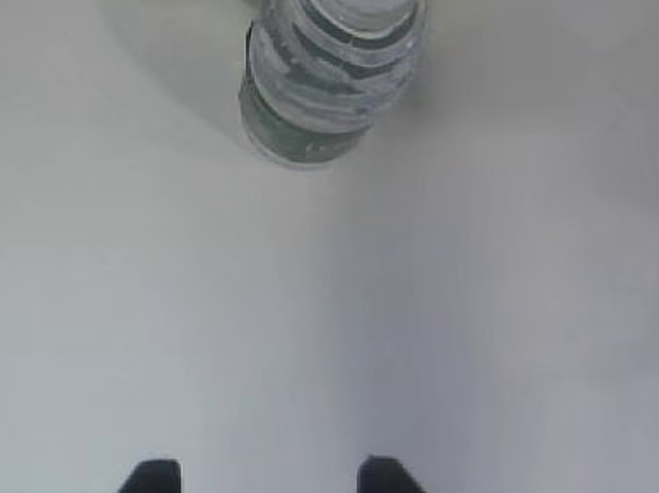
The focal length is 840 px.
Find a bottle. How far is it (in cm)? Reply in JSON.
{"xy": [337, 33], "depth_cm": 25.6}
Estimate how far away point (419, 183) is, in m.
0.401
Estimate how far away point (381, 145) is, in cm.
40.1
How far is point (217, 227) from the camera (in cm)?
39.3
